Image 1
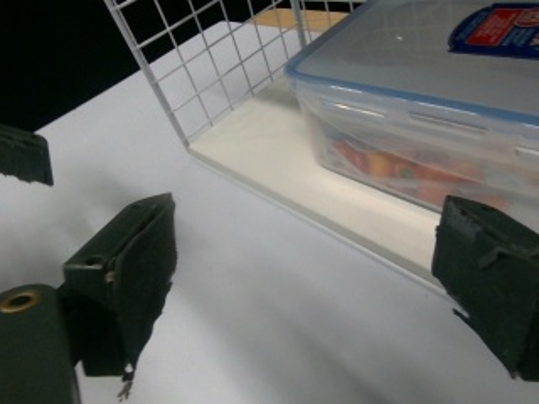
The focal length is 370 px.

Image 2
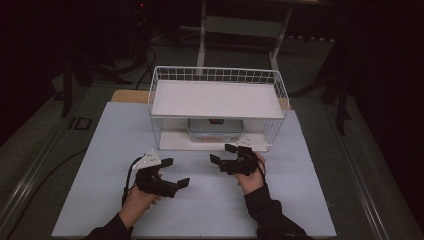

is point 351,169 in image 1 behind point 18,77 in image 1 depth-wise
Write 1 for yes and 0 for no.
0
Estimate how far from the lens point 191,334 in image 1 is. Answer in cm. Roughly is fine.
Roughly 19 cm.
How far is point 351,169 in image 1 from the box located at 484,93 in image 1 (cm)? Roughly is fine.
Roughly 9 cm.
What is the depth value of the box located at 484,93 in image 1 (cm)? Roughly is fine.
Roughly 14 cm.
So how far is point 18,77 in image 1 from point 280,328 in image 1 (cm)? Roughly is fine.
Roughly 48 cm.
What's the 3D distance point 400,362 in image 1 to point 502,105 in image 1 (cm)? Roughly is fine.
Roughly 11 cm.
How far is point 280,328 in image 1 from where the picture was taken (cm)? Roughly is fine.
Roughly 18 cm.
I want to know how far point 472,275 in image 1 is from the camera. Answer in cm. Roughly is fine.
Roughly 8 cm.
